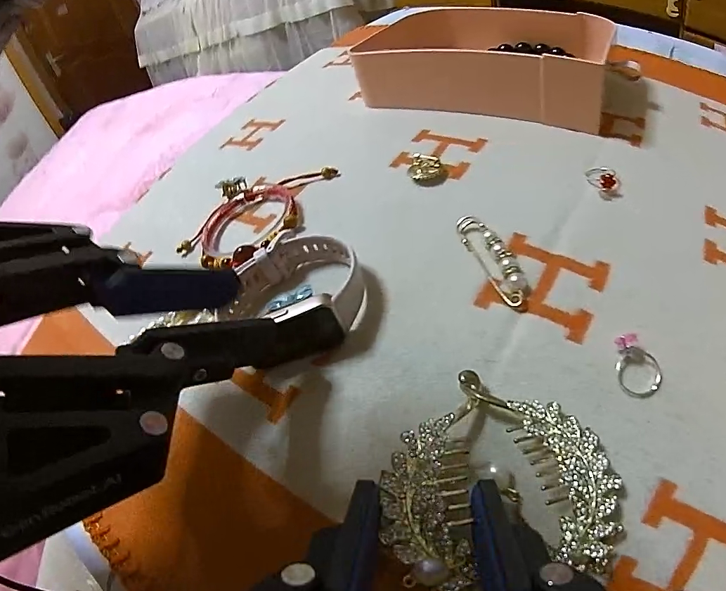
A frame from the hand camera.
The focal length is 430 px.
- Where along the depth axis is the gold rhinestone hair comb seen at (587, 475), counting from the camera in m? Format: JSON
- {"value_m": 0.11}
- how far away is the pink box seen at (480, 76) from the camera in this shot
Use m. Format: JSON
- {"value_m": 0.24}
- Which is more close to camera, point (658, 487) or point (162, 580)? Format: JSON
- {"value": "point (658, 487)"}
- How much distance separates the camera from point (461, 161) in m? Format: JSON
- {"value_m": 0.23}
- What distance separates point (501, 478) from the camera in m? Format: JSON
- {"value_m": 0.12}
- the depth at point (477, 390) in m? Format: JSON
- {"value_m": 0.14}
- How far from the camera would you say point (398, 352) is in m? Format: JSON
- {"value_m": 0.16}
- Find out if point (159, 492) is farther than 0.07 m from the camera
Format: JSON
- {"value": true}
